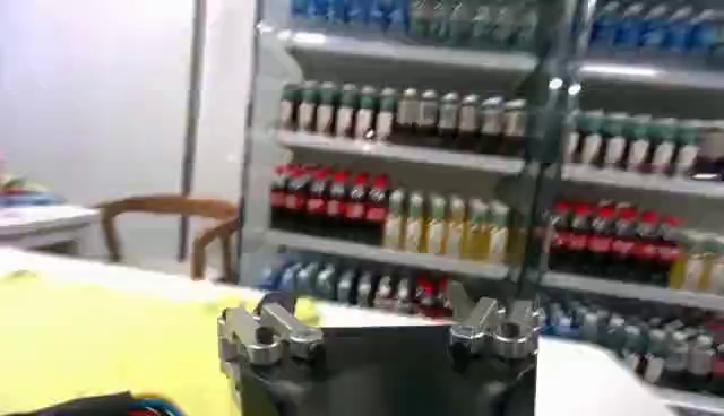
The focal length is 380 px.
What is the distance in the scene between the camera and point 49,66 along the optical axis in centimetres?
184.5

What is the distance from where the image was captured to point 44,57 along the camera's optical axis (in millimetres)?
1843

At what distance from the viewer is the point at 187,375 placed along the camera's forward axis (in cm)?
31.0

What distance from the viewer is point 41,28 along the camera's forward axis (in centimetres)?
182.8

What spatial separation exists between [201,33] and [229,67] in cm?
19.7

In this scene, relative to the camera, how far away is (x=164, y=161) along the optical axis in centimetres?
180.7

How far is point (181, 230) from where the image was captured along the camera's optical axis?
1.620 meters

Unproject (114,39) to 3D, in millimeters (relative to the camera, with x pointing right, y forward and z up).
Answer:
(-1221, 1796, 854)

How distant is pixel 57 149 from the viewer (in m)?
1.877

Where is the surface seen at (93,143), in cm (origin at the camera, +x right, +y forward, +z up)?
(-136.5, 185.2, 36.1)

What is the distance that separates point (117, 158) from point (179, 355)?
6.204ft

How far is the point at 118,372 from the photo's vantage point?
304 millimetres

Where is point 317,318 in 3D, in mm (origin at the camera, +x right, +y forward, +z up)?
(-58, 444, -122)

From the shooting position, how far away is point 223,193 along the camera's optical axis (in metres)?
1.769

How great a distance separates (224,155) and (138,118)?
49.0 cm

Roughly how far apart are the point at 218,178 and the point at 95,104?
751mm
